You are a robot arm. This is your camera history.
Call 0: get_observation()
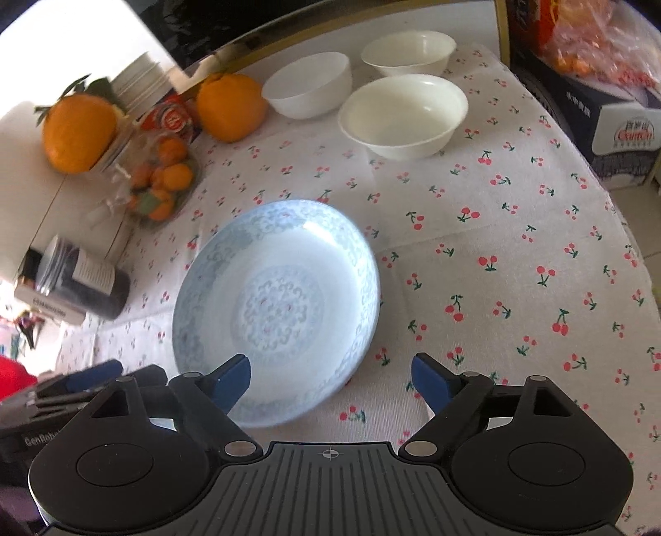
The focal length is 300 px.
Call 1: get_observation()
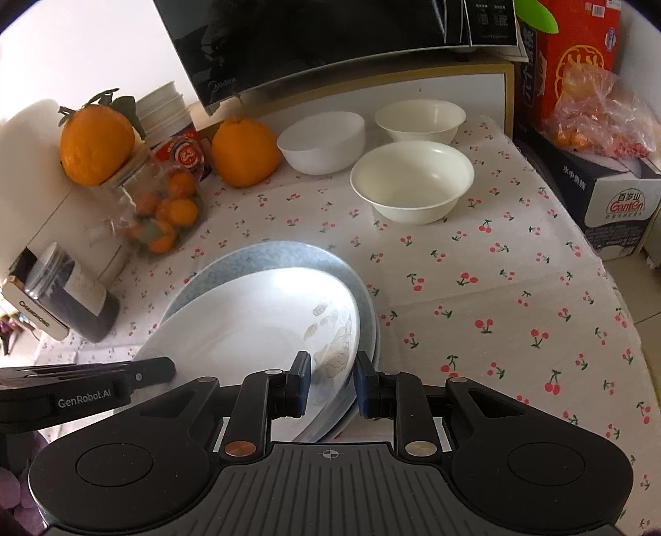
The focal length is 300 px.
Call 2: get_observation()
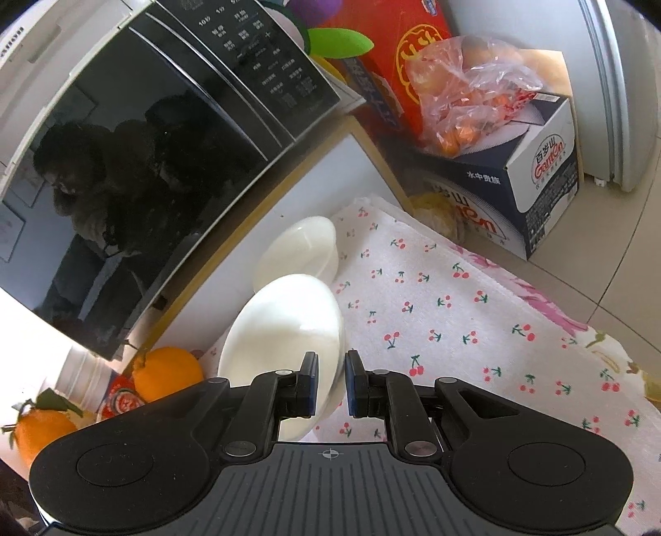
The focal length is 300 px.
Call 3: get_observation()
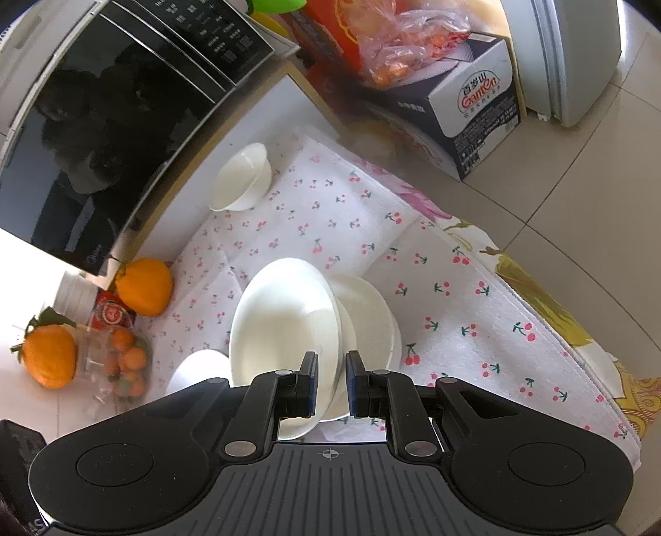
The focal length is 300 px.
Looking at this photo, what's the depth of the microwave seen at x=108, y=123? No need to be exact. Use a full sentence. Relative to the camera, the microwave seen at x=108, y=123 sits at a depth of 28 centimetres.
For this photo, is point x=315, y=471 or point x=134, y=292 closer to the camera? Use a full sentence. When point x=315, y=471 and point x=134, y=292 are compared by distance to the camera, the closer is point x=315, y=471.
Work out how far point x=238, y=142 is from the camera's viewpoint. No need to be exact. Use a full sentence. Point x=238, y=142 is at a depth of 45 centimetres.
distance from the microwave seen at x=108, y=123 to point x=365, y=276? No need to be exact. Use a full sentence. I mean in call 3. distance from the microwave seen at x=108, y=123 to point x=365, y=276 is roughly 38 centimetres
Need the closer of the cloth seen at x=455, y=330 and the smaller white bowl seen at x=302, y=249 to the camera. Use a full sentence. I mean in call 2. Depth-wise, of the cloth seen at x=455, y=330 and the smaller white bowl seen at x=302, y=249, the nearer is the cloth.
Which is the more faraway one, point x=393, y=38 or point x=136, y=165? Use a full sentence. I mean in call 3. From the camera's viewpoint, the farther of point x=393, y=38 and point x=136, y=165 is point x=393, y=38.
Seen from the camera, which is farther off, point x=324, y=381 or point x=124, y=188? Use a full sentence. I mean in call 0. Ranking point x=324, y=381 and point x=124, y=188 by depth, the farther comes out as point x=124, y=188.
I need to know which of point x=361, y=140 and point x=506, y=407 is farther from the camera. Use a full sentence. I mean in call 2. Of point x=361, y=140 and point x=506, y=407, the one with the larger depth is point x=361, y=140.
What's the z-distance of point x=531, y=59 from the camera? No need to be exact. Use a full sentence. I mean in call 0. From the lens, point x=531, y=59 is about 40 centimetres away.
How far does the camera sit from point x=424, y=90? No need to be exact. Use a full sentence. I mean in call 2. Point x=424, y=90 sits 44 centimetres from the camera.
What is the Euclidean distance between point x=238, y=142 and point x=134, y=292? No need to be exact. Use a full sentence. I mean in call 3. Point x=238, y=142 and point x=134, y=292 are 29 centimetres apart.
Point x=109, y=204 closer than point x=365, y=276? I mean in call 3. nope
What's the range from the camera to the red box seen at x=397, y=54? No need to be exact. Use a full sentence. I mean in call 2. Relative to the camera, the red box seen at x=397, y=54 sits at a depth of 40 centimetres.
